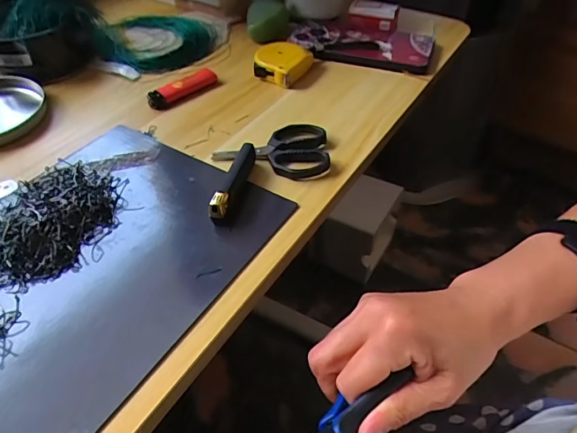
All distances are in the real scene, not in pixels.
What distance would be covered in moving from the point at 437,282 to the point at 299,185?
112.8 centimetres

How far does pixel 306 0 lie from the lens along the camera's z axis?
55.9 cm

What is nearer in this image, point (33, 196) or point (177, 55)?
point (33, 196)

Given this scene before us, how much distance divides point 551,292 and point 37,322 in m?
0.342

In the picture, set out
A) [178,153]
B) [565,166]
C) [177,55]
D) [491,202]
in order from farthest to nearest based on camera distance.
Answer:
[491,202] → [565,166] → [177,55] → [178,153]

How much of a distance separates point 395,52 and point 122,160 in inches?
12.32

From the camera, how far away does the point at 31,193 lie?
0.321 metres

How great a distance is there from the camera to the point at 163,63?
48.2cm

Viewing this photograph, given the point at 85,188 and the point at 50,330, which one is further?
the point at 85,188

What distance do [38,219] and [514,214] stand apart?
1430 mm

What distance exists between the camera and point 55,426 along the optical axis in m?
0.223

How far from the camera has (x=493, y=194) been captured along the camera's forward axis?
5.098 ft

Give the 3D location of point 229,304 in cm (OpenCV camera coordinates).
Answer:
(-3.7, 5.6, 27.5)

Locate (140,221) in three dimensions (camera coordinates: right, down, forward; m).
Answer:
(-0.111, 0.004, 0.326)

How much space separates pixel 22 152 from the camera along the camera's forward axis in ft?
1.292

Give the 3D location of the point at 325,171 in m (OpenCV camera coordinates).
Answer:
(0.030, -0.037, 0.361)

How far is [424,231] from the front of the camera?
1.420 meters

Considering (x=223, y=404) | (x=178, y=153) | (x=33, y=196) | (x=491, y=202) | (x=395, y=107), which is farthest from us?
(x=491, y=202)

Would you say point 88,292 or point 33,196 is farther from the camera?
point 33,196

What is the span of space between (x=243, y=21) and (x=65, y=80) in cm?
23.0

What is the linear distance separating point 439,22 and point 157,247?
0.547 m

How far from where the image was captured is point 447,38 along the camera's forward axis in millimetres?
553

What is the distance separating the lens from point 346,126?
1.363 feet
